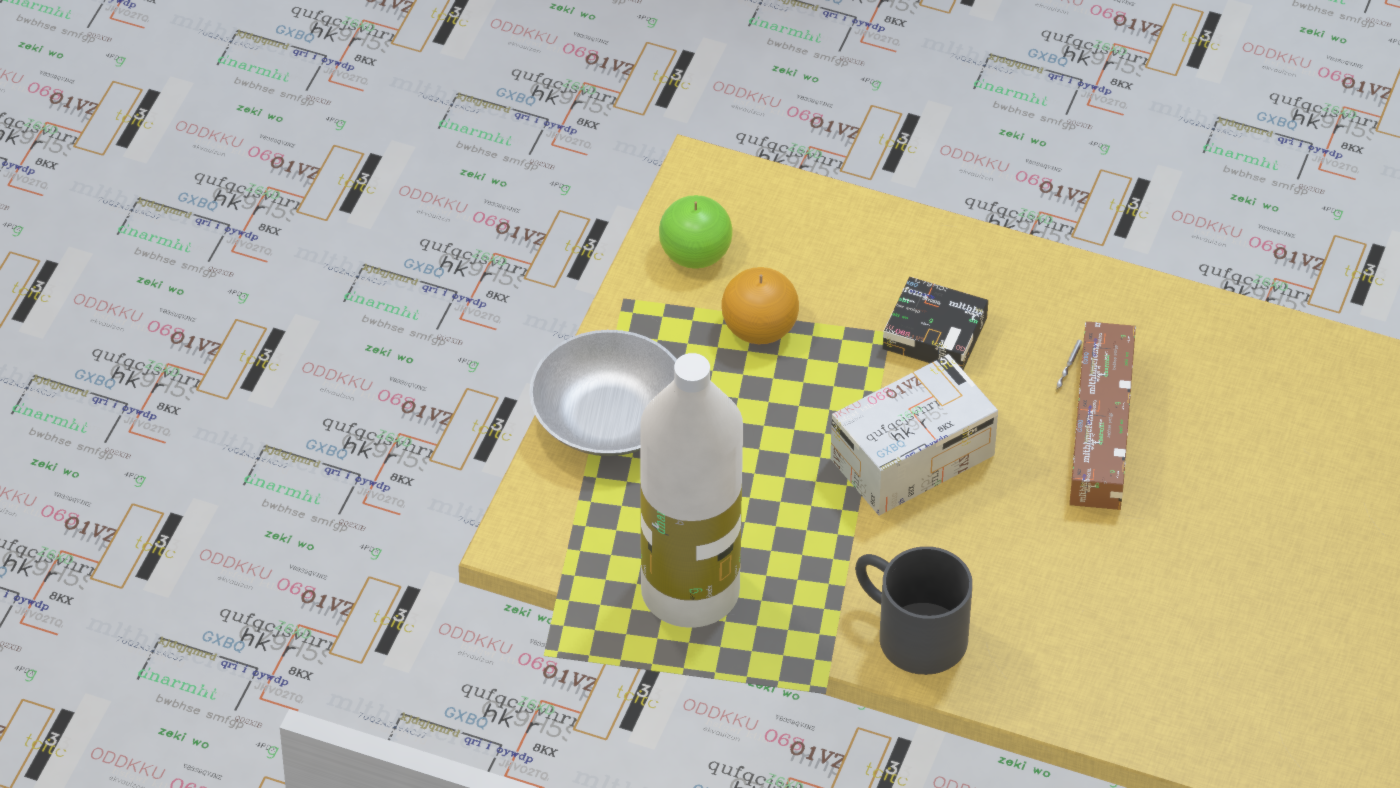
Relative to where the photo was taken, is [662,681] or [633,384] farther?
[662,681]

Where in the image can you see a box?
(913, 434)

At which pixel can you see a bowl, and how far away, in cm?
(599,389), 474.1 cm

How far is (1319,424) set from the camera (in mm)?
4726

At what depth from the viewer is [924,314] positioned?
4.77m

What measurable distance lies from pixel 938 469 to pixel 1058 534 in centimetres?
12.3

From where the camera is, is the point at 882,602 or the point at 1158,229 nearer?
the point at 882,602

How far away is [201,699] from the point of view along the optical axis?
556.0 centimetres

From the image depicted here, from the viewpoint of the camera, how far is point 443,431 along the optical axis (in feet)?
19.01

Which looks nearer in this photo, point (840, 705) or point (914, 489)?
point (914, 489)

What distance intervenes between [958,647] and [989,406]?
242 millimetres

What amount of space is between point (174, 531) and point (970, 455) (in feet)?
4.33

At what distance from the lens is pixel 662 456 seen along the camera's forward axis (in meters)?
4.40

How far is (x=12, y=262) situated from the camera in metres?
5.95

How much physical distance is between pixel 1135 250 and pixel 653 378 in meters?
1.35

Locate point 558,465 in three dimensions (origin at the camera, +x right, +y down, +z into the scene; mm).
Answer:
(-128, 65, 4691)

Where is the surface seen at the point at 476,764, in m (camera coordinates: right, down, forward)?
(-0.238, 0.395, 5.509)

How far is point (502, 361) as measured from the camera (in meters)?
5.86

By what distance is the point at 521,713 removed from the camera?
555.1cm
